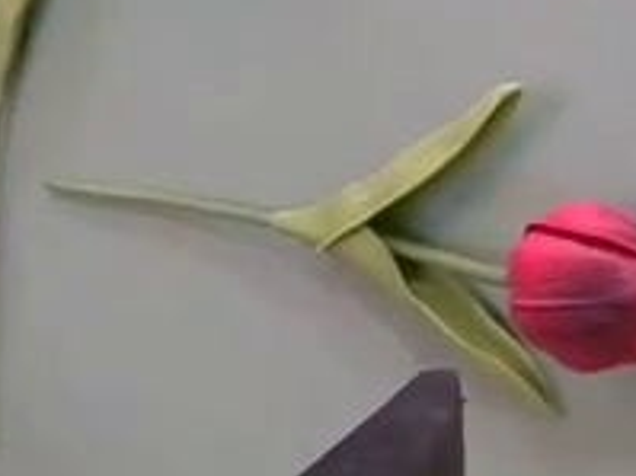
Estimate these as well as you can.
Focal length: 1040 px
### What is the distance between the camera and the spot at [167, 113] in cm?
39.0

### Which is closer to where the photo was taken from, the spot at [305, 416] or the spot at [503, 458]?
spot at [503, 458]

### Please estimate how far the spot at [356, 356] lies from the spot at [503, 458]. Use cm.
6.2

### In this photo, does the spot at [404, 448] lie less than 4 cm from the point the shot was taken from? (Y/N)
N

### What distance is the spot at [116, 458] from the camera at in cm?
42.4

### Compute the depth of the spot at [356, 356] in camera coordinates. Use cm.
30.2

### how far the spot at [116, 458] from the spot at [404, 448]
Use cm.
35.7

